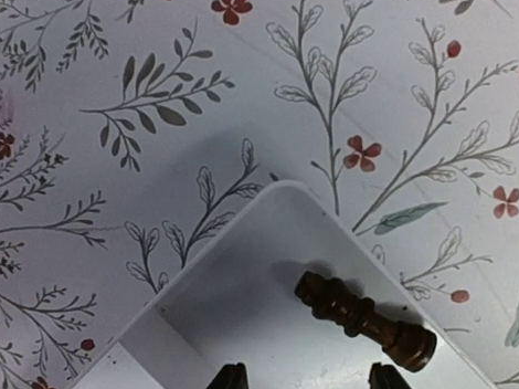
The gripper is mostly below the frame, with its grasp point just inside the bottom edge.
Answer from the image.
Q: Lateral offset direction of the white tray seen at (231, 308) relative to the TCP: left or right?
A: Left.
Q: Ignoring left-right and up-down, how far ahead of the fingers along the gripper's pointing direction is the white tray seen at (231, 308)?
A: 42 mm.
